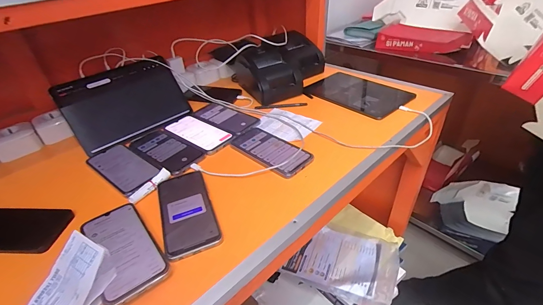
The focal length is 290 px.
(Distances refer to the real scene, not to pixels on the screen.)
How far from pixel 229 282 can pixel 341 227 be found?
0.744 metres

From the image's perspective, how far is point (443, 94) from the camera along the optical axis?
71.7 cm

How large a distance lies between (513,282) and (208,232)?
816mm

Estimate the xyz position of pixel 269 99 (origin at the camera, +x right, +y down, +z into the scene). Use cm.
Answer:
(-0.4, -14.1, 75.7)

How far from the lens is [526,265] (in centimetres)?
71.3

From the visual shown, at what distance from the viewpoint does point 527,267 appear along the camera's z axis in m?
0.710

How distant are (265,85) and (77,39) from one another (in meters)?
0.434

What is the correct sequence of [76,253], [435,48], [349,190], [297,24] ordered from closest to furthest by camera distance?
[76,253]
[349,190]
[435,48]
[297,24]

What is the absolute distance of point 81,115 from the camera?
1.979 ft

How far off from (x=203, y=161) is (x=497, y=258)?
82.8 cm

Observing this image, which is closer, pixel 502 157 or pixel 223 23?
pixel 223 23

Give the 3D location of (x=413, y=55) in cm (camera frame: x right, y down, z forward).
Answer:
(50.9, -34.9, 102.7)

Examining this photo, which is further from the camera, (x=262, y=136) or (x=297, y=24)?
(x=297, y=24)

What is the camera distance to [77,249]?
0.360 metres

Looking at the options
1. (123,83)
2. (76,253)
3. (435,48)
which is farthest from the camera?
(435,48)

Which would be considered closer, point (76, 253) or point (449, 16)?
point (76, 253)

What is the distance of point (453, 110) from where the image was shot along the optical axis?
5.156ft

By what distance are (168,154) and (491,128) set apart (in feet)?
5.278

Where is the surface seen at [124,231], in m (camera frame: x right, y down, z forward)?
(-0.219, 0.117, 0.426)

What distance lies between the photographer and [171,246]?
0.398 m

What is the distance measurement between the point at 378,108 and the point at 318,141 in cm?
21.5

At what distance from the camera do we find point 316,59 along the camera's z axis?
892 mm

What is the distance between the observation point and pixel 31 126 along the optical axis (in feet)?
2.177
